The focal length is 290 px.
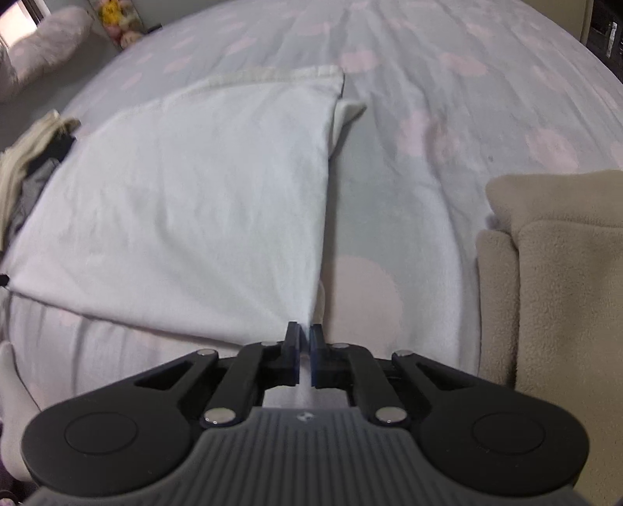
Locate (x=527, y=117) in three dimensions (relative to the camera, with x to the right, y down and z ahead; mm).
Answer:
(228, -154, 213)

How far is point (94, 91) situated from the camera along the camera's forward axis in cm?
66.6

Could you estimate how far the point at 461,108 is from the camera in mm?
233

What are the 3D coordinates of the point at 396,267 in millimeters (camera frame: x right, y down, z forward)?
(56, 1, 181)

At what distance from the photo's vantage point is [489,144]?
20.6 cm

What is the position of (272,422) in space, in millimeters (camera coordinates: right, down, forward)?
(-7, 33, 54)

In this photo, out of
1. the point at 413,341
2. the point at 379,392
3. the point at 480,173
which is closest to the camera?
the point at 379,392

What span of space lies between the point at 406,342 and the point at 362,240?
7.3 cm

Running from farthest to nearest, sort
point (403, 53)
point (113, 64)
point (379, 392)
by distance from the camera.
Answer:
point (113, 64), point (403, 53), point (379, 392)

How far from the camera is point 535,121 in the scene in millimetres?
209

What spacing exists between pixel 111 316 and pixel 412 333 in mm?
234

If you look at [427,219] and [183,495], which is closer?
[183,495]

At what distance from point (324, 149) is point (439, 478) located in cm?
22.8

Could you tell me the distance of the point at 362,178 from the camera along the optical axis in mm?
216

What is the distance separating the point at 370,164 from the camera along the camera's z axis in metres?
0.22

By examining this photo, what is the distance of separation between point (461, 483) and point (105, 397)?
0.08 m

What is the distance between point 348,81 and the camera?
0.933 feet

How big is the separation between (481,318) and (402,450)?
0.456 feet

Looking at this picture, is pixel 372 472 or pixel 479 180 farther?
pixel 479 180

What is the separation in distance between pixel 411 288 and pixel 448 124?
16.5 cm

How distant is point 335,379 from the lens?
0.09m

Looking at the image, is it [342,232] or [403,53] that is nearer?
[342,232]

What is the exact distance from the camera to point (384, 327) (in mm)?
167
